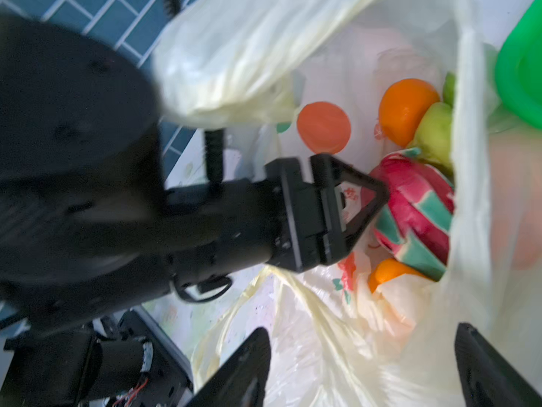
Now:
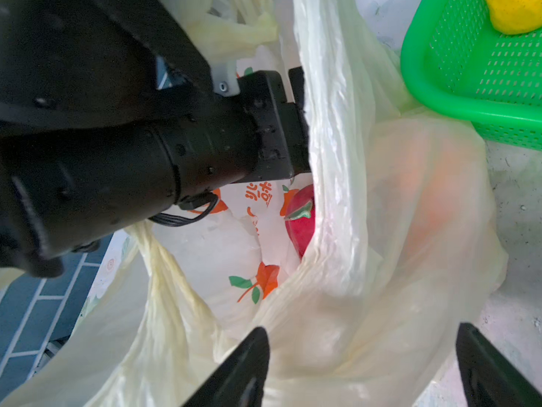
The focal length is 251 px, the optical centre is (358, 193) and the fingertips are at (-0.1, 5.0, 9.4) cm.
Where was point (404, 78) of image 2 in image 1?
[497, 82]
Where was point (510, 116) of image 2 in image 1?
out of view
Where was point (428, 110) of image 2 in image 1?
[520, 121]
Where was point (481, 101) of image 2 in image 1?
out of view
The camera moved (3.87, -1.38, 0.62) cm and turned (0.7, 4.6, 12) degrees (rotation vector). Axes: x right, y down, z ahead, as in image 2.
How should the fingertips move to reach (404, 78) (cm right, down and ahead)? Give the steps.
Same point in image 1: (497, 82)
Lens distortion: small
With the camera's turn undone = (497, 82) rotated by (-0.7, -4.6, -12) degrees = (447, 66)
Disparity in x = 447 - 404 = 43 px
Pixels from centre = 447 - 358 = 89 px
Depth = (focal length × move right - pixels from centre × move ahead) / disparity = (251 × 3.87 - 89 × 0.62) / 43 = (971.37 - 55.18) / 43 = 916.19 / 43 = 21.3 cm
Right of the camera ≈ 4.0 cm
Down from the camera ≈ -9.2 cm
From the fingertips = (right, down, depth) - fingertips = (4.0, -9.2, 21.3) - (-0.1, 5.0, 9.4) = (4.1, -14.2, 11.9) cm
If I closed now, would that point be between the fingertips? no
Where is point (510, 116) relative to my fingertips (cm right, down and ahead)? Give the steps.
Same point in image 1: out of view, so can't triangulate
Depth by eye ≈ 16.0 cm
Right of the camera ≈ 9.7 cm
Down from the camera ≈ -4.6 cm
From the fingertips = (right, down, depth) - fingertips = (9.7, -4.6, 16.0) - (-0.1, 5.0, 9.4) = (9.8, -9.6, 6.6) cm
If I closed now, would that point be between the fingertips? no
